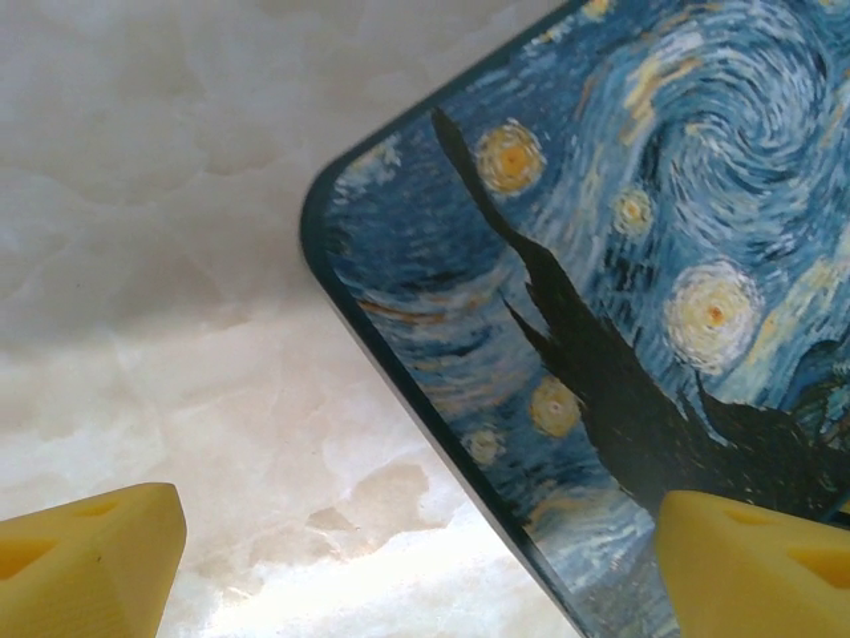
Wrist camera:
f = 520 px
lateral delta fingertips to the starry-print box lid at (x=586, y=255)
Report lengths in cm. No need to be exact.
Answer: From here, 3 centimeters right.
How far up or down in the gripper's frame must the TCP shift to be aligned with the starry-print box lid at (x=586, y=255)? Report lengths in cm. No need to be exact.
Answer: Move the gripper 4 centimeters up.
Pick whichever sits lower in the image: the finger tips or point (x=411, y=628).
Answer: Point (x=411, y=628) is lower in the image.
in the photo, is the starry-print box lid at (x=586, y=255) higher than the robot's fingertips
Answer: Yes.
